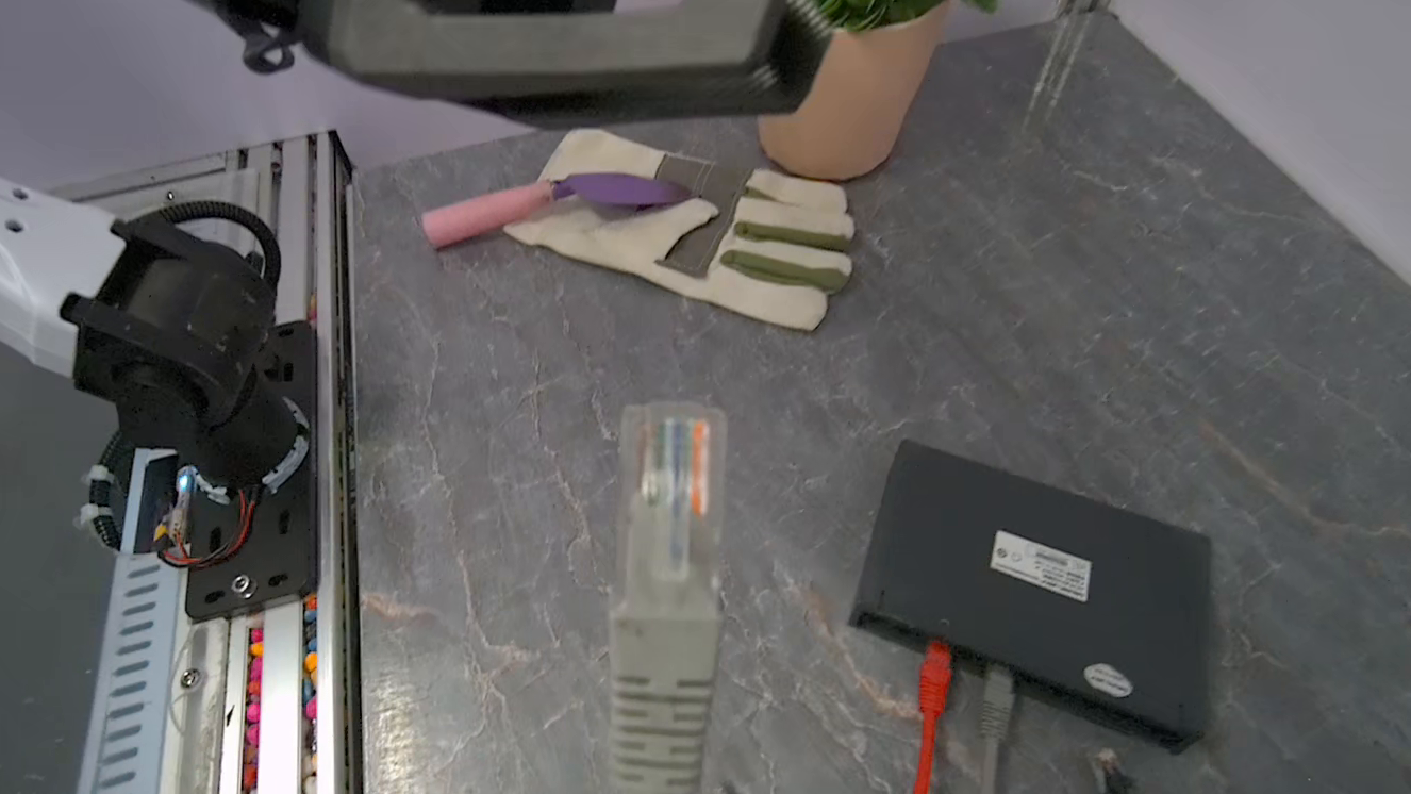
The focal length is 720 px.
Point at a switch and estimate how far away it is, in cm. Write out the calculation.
Position in the image: (1162, 602)
Edge pixels: (1021, 682), (1082, 495)
Apparent size = √((1082 − 1021)² + (682 − 495)²) = 197 px
Actual size ≈ 10.5 cm
Distance = focal length × actual size / apparent size = 720 × 10.5 / 197 = 38.4 cm
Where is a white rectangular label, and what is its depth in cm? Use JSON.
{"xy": [1040, 565], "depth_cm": 36.8}
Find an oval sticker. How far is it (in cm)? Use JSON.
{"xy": [1109, 680], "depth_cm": 33.7}
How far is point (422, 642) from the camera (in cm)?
39.2
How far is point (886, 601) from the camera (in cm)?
36.3
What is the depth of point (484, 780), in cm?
35.4
